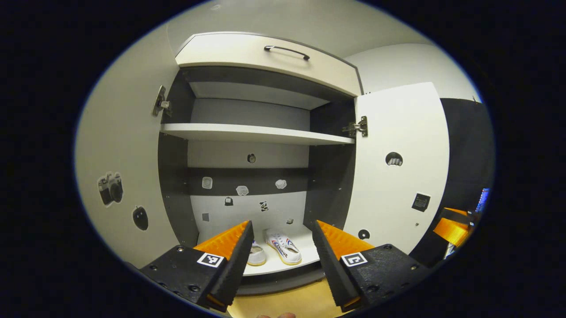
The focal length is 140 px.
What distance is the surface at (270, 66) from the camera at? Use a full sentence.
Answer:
From the lens, the surface at (270, 66) is about 0.241 meters away.
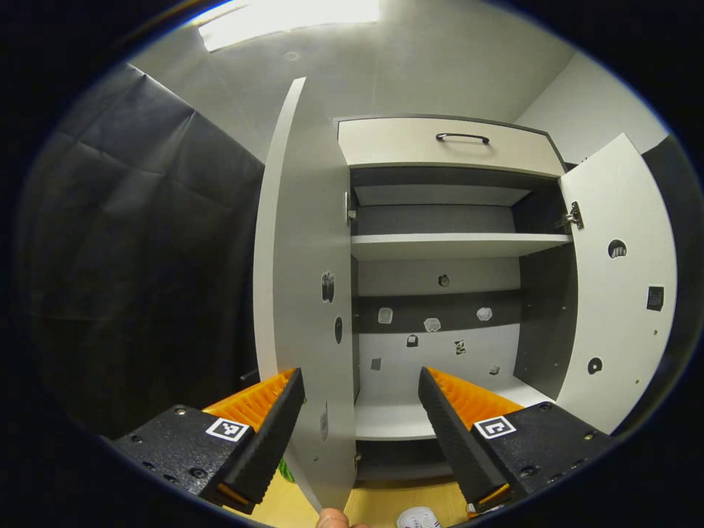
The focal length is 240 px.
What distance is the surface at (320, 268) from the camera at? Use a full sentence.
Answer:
From the lens, the surface at (320, 268) is about 0.229 meters away.
